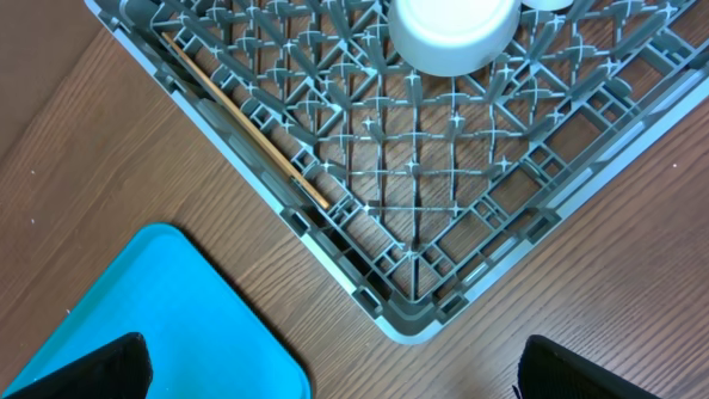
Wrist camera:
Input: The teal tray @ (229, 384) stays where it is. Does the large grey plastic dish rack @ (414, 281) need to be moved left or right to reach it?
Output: left
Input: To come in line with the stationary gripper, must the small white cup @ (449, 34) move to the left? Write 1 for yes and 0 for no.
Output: 1
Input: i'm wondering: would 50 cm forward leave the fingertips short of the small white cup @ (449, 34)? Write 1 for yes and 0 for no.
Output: 0
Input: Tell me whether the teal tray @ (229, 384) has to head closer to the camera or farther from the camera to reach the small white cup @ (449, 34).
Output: closer
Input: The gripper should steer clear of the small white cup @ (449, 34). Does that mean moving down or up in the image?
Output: down
